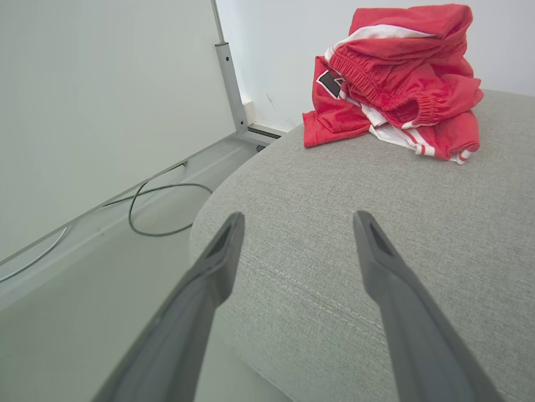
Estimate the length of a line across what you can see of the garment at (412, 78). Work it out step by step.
Actual size ≈ 20.6 cm
Opposite edges: (315, 69), (478, 85)
Size in the image = √((478 − 315)² + (85 − 69)²) = 164 px
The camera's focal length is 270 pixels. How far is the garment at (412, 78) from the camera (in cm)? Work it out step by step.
Distance from the camera = focal length × actual size / size in the image = 270 × 20.6 / 164 = 33.9 cm
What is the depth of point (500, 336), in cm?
17.3
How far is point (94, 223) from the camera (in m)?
0.75
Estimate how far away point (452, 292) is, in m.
0.20
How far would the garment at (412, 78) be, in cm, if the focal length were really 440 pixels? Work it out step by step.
Distance from the camera = focal length × actual size / size in the image = 440 × 20.6 / 164 = 55.3 cm
